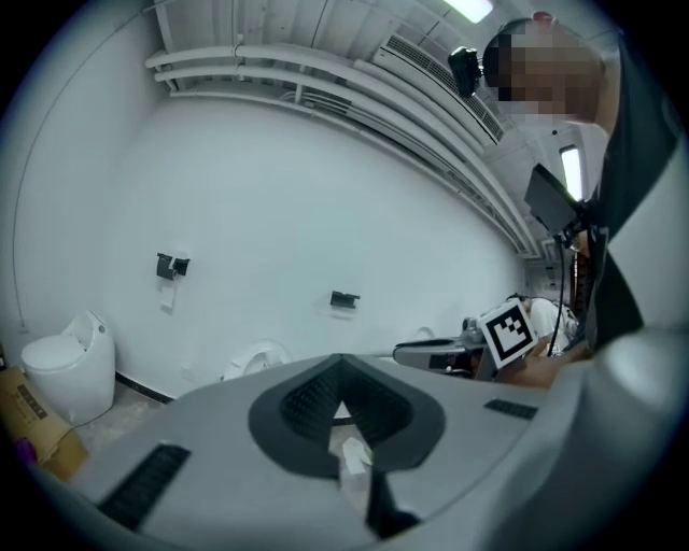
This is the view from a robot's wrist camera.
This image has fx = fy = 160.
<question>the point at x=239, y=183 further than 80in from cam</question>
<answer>nope</answer>
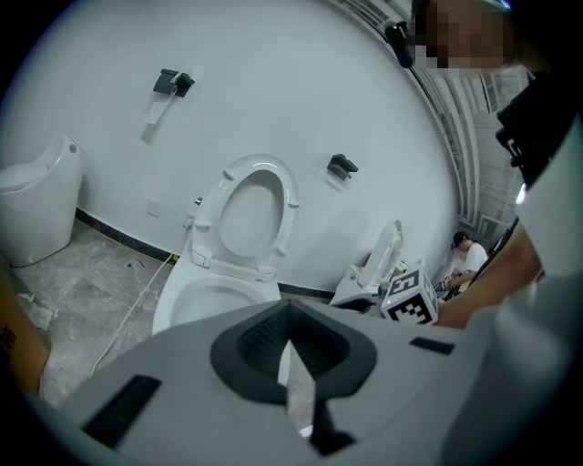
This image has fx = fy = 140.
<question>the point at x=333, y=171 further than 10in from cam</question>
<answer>yep</answer>
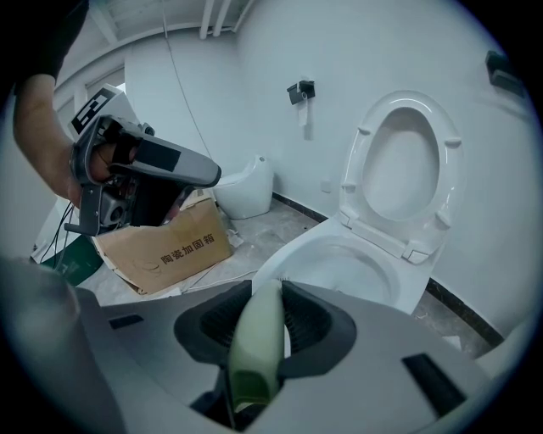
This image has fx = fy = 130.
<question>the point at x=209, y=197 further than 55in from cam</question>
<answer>nope</answer>
